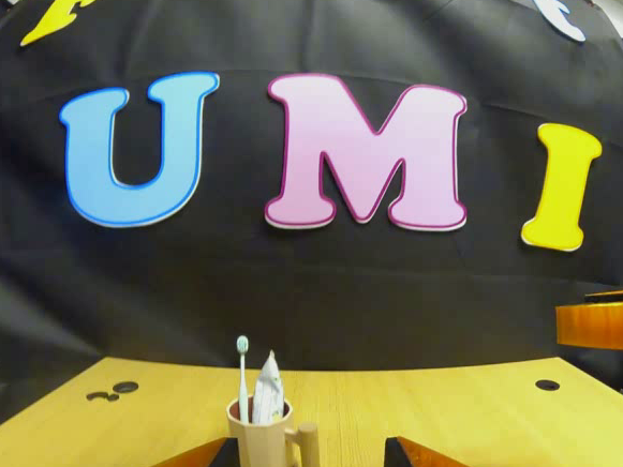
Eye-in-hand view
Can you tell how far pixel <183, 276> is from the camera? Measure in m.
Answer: 0.599 m
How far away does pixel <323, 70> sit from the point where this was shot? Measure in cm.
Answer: 55.7 cm
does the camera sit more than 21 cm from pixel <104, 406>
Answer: yes
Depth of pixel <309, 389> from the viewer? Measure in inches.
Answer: 22.3 in
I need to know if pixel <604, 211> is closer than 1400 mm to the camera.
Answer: yes
